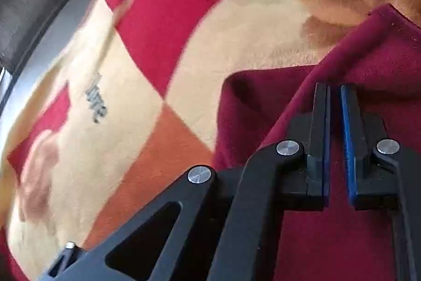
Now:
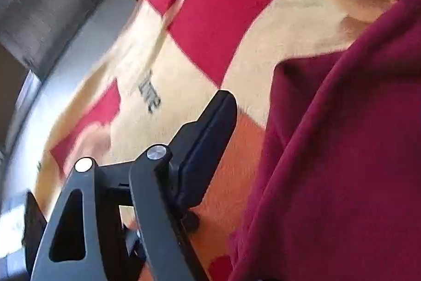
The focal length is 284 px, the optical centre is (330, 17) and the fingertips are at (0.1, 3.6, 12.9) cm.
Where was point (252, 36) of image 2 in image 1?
[203, 37]
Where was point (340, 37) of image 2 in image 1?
[303, 41]
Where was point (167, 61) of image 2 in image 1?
[115, 64]
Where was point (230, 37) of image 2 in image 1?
[179, 37]
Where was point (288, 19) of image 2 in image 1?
[244, 18]
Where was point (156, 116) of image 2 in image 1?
[102, 128]
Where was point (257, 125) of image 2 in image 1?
[204, 146]
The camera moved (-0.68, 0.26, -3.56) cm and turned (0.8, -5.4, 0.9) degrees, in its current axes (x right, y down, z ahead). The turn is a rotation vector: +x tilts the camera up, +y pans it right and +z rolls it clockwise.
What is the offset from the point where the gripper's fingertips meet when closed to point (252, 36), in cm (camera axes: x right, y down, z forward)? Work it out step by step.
In image 1: (203, 37)
Lens distortion: too large to triangulate
Estimated depth ≈ 21.0 cm
Right of the camera ≈ -5.9 cm
Down from the camera ≈ 1.5 cm
Offset = (right, down, depth) - fingertips = (-5.9, 1.5, 21.0) - (0.1, 3.6, 12.9) = (-6.0, -2.1, 8.1) cm
Would the fingertips close on that exact spot? no
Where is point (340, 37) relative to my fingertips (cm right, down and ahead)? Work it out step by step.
In image 1: (303, 41)
Lens distortion: small
With the camera's turn undone = (303, 41) rotated by (-0.8, 5.4, -0.9) degrees = (330, 45)
Disparity in x = 330 - 340 = -10 px
Pixels from centre = 330 - 330 = 0 px
Depth = (focal length * move right - pixels from centre * move ahead) / disparity = (284 * (-0.68) - 0 * (-3.56)) / (-10) = (-193.12 - 0) / (-10) = -193.12 / (-10) = 19.3 cm
Right of the camera = (x - centre x) * depth / focal length = (340 - 330) * 19.3 / 284 = 0.7 cm
Down from the camera = (y - centre y) * depth / focal length = (37 - 17) * 19.3 / 284 = 1.4 cm
Offset = (right, down, depth) - fingertips = (0.7, 1.4, 19.3) - (0.1, 3.6, 12.9) = (0.6, -2.2, 6.4) cm
Would the fingertips close on that exact spot? no
